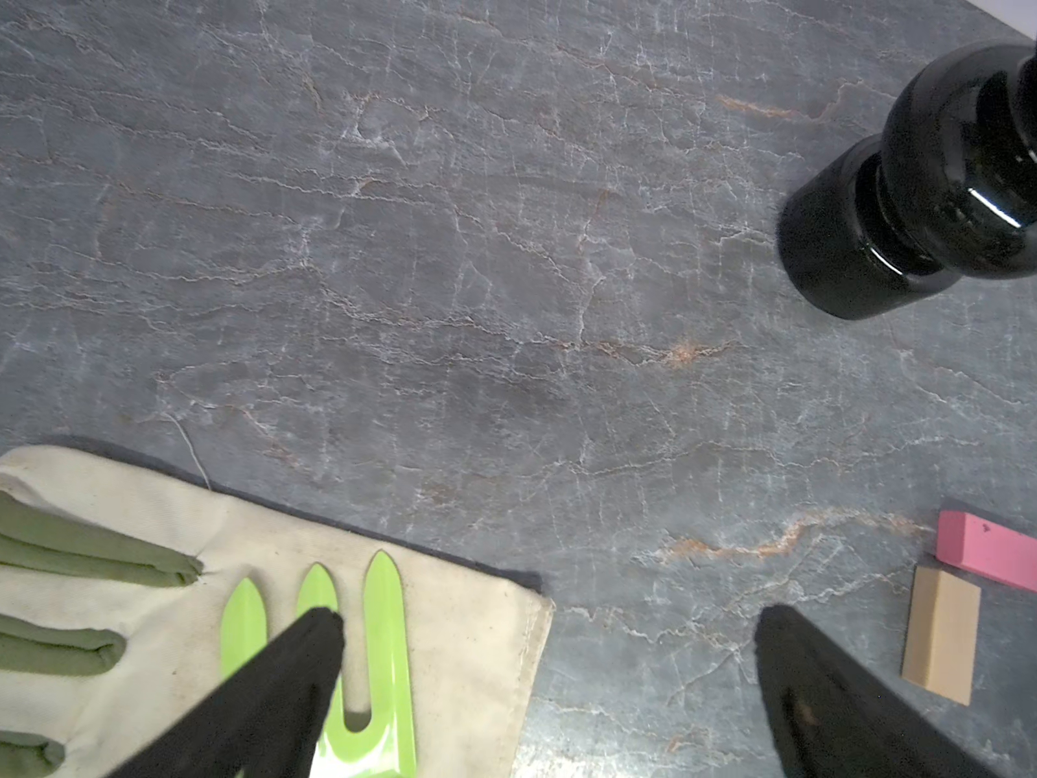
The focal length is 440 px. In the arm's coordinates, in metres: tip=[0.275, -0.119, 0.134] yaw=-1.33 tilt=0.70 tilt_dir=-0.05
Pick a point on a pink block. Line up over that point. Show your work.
Pink block: pixel (977, 544)
Spot straight below the gripper: (483, 545)
Offset right in the image ≈ 0.278 m
Offset up in the image ≈ -0.007 m
Image right, in the arm's axes = (cos(yaw), sin(yaw)) = (cos(-1.33), sin(-1.33)) = (0.238, -0.971)
Image up, in the arm's axes = (-sin(yaw), cos(yaw)) = (0.971, 0.238)
Move = offset right × image right + offset up × image up = 0.278 × (0.238, -0.971) + (-0.007) × (0.971, 0.238) = (0.059, -0.272) m
New position = tip + move = (0.275, -0.119) + (0.059, -0.272) = (0.334, -0.391) m
Distance to move = √(0.059² + (-0.272)²) = 0.278 m
Lined up before the move (within 0.02 m)? 0.278 ≥ 0.02, so no
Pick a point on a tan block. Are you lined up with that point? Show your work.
Tan block: pixel (938, 662)
Spot straight below the gripper: (483, 545)
Offset right in the image ≈ 0.239 m
Offset up in the image ≈ -0.062 m
Image right, in the arm's axes = (cos(yaw), sin(yaw)) = (cos(-1.33), sin(-1.33)) = (0.238, -0.971)
Image up, in the arm's axes = (-sin(yaw), cos(yaw)) = (0.971, 0.238)
Move = offset right × image right + offset up × image up = 0.239 × (0.238, -0.971) + (-0.062) × (0.971, 0.238) = (-0.003, -0.247) m
New position = tip + move = (0.275, -0.119) + (-0.003, -0.247) = (0.272, -0.366) m
Distance to move = √((-0.003)² + (-0.247)²) = 0.247 m
Lined up (within 0.02 m)? 0.247 ≥ 0.02, so no
